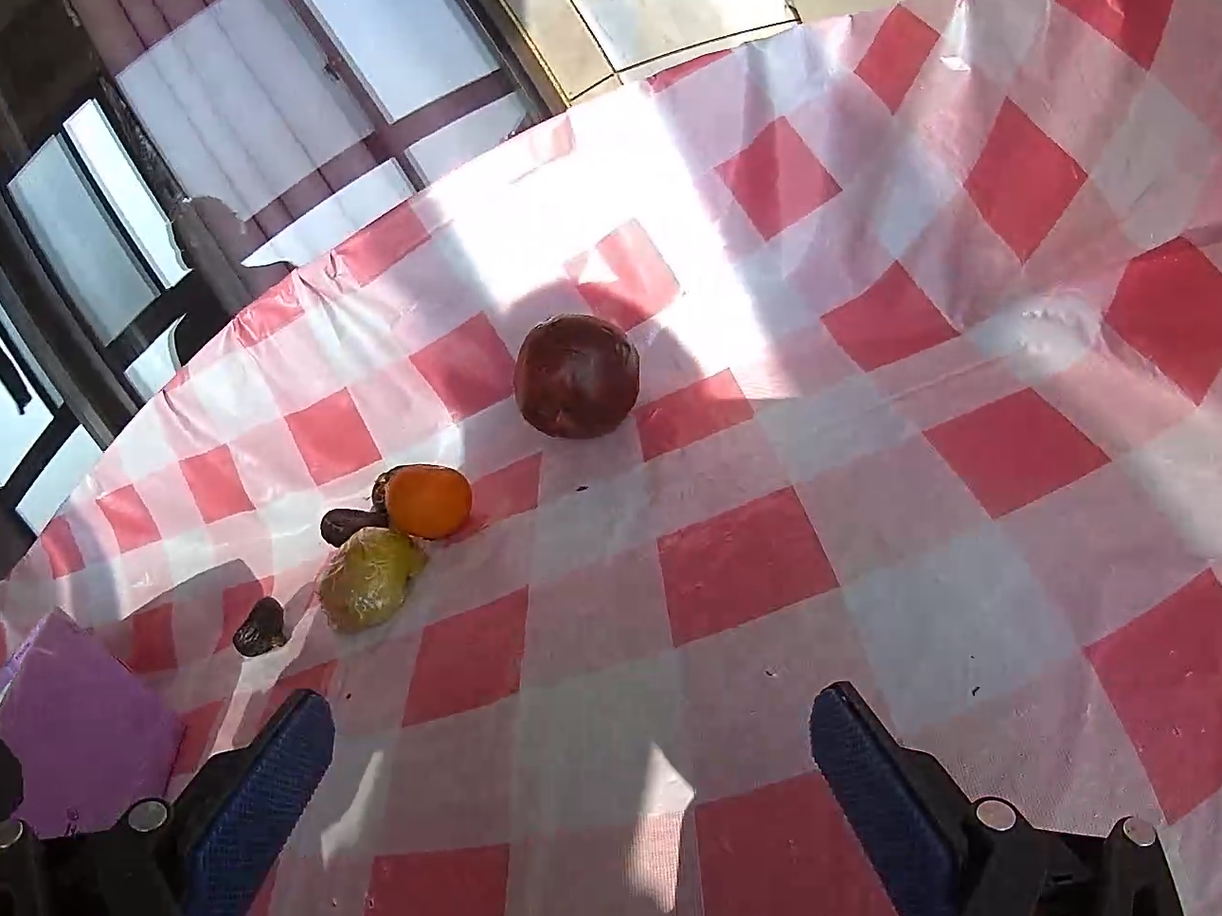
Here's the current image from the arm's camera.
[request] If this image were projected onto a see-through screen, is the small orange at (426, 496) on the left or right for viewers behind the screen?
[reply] Right
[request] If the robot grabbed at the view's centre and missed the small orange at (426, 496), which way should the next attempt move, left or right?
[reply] Left
